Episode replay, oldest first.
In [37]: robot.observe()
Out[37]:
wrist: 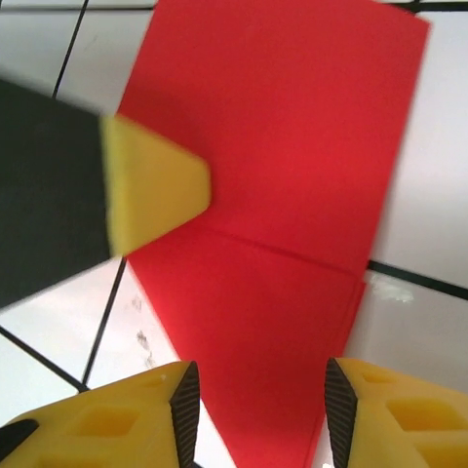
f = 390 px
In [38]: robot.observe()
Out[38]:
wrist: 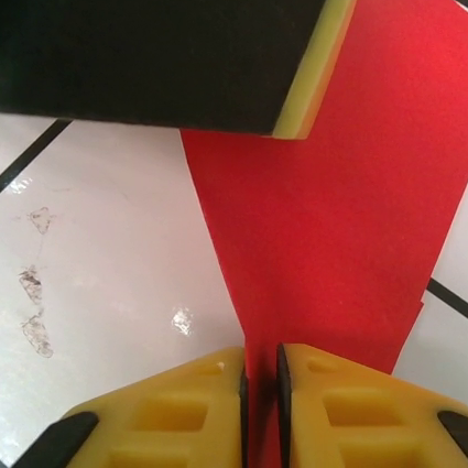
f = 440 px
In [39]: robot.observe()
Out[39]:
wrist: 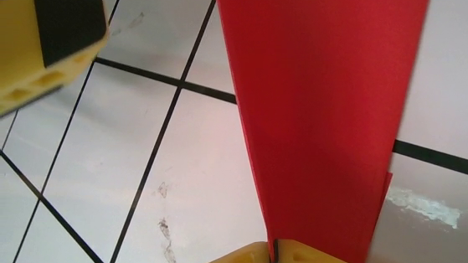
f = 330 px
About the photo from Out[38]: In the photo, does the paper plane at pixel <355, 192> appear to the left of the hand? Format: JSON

{"value": false}

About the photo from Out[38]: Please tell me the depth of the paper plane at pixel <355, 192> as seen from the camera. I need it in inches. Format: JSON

{"value_in": 5.0}

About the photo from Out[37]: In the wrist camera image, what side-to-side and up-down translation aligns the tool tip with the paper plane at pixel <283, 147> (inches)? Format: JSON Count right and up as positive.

{"right_in": 0.4, "up_in": 1.4}

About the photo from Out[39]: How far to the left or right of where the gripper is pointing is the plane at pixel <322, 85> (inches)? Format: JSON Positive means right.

{"right_in": 0.7}

